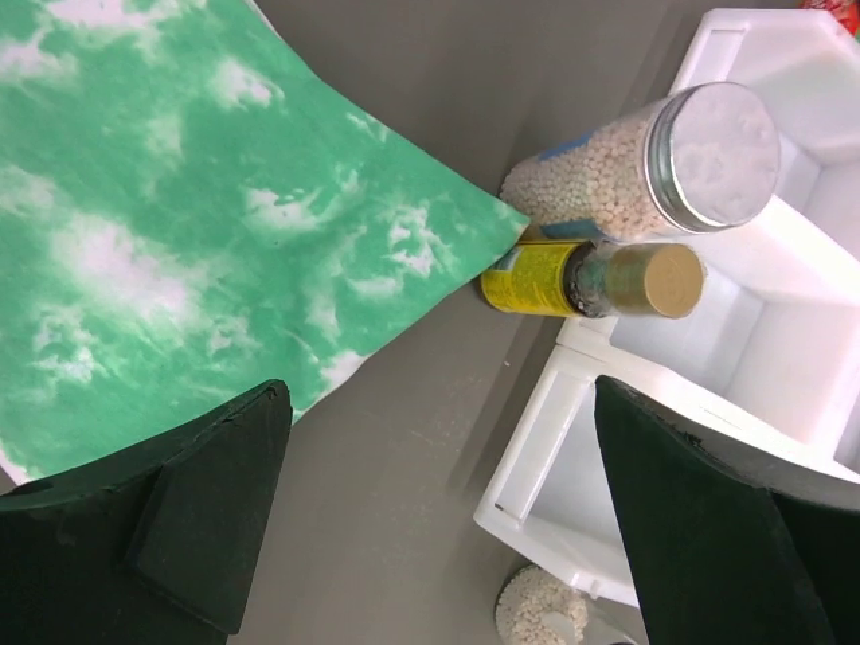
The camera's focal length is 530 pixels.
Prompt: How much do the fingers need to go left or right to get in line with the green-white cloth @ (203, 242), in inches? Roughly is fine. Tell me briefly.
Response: Close to 5in left.

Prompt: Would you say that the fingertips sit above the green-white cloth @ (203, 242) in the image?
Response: No.

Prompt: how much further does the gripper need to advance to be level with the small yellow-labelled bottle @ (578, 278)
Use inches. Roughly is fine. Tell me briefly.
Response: 3in ahead.

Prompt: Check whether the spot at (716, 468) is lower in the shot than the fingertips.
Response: Yes.

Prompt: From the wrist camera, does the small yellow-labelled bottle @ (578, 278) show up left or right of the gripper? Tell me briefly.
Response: right

